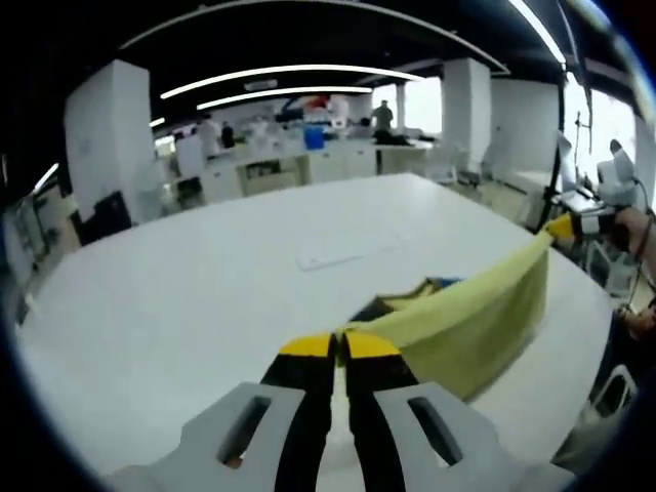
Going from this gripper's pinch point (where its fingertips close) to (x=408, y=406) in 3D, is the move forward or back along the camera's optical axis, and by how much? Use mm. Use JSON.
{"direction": "back", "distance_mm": 72}

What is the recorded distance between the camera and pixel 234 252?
0.530 metres

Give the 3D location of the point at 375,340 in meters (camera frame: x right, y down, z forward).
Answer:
(0.020, 0.051, 0.102)

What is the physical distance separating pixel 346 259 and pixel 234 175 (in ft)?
6.460

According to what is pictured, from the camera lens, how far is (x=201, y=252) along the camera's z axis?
53.6cm

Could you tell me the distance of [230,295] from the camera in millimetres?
392

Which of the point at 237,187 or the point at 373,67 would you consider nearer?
the point at 237,187

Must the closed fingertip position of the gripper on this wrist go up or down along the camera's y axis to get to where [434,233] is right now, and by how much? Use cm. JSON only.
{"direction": "up", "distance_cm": 7.2}

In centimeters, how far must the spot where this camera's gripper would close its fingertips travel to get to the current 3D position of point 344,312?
24.1

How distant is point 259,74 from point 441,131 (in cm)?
466.6

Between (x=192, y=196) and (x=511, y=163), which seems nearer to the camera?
(x=192, y=196)

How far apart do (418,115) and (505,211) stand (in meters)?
3.757

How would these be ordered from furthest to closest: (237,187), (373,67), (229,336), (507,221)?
(373,67) > (237,187) > (507,221) > (229,336)

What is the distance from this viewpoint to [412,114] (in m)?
4.982

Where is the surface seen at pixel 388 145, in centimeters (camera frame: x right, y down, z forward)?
(67.5, -122.2, 253.8)

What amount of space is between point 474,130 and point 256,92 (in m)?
5.719

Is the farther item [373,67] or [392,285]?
[373,67]

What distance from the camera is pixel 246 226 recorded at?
2.187 ft

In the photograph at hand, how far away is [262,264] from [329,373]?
43.5cm

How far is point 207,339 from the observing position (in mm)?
295

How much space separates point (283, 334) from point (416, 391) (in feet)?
0.967

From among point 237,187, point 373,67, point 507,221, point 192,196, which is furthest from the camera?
point 373,67

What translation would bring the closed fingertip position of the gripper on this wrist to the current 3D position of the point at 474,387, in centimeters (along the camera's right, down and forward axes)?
(17.5, 13.3, 6.0)

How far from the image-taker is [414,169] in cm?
248.3

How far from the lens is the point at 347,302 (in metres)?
0.372

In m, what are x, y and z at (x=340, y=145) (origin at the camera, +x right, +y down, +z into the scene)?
(0.060, -1.217, 2.586)

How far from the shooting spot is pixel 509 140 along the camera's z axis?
2.891 metres
